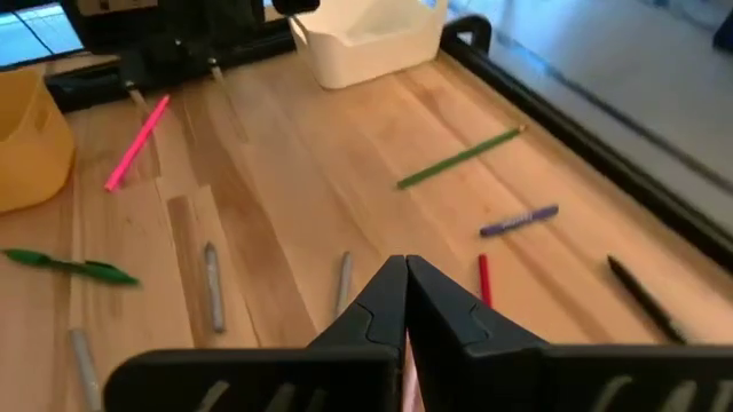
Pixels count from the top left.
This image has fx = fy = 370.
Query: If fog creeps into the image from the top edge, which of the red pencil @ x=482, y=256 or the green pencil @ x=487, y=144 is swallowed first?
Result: The green pencil
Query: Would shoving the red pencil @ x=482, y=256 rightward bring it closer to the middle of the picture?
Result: No
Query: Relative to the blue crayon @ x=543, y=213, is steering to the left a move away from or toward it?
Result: Away from
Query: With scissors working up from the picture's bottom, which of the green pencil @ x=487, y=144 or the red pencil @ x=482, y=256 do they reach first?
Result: The red pencil
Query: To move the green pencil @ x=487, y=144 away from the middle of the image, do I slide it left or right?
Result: Right
